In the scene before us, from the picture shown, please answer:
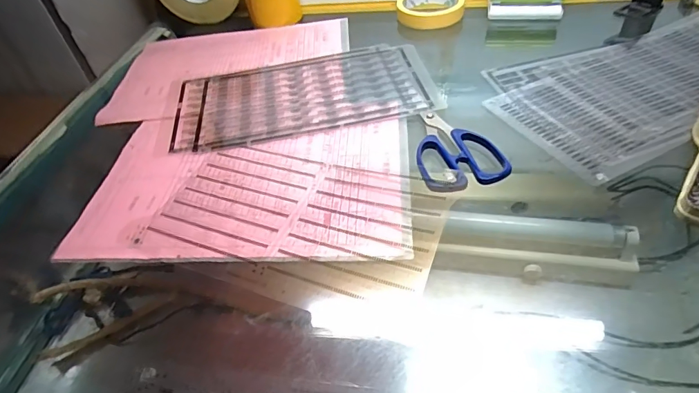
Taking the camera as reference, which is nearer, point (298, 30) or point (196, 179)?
point (196, 179)

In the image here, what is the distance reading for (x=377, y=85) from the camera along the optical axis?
0.504 meters

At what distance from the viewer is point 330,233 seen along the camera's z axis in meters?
0.356

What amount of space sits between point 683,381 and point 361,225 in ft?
1.139

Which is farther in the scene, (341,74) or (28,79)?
(28,79)

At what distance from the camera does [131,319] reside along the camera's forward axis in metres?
0.512

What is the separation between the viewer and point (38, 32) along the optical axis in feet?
3.413

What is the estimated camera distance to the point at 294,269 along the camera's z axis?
33.6cm

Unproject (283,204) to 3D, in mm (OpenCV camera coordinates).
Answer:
(-60, 6, 386)

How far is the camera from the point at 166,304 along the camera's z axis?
1.714 ft

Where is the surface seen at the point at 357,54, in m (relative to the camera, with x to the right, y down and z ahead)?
(0.010, -0.190, 0.565)

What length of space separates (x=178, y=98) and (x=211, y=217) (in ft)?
0.720

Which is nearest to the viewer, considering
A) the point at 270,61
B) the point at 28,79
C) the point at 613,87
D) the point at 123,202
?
the point at 123,202

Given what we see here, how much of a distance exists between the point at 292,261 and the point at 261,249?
30mm

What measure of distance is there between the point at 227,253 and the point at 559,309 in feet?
1.196

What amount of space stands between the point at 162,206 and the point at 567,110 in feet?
1.355

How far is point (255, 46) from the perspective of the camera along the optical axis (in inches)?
23.58

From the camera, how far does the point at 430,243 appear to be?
0.335 meters

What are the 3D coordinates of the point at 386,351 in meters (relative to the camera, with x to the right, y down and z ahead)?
(0.024, 0.101, 0.282)

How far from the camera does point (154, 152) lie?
45.3cm

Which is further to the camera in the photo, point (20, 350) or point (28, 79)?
point (28, 79)

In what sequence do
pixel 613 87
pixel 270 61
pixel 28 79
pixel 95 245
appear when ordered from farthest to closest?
pixel 28 79
pixel 270 61
pixel 613 87
pixel 95 245

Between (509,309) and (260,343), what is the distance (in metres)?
0.308
